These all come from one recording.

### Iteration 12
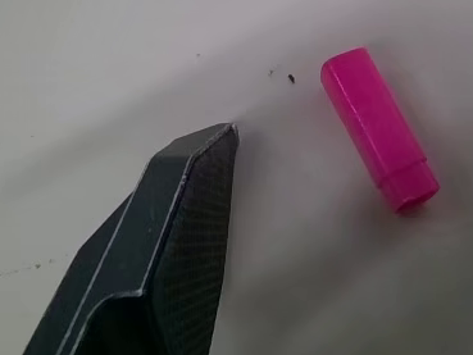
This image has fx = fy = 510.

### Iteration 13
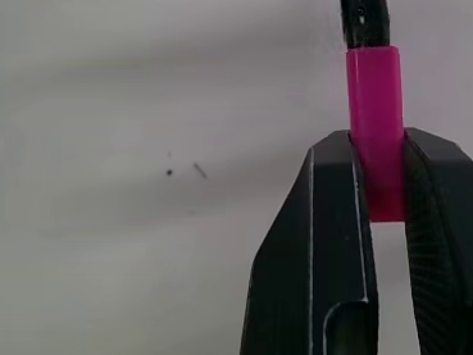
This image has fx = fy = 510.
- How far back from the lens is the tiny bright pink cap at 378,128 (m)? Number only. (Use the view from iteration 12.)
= 0.095
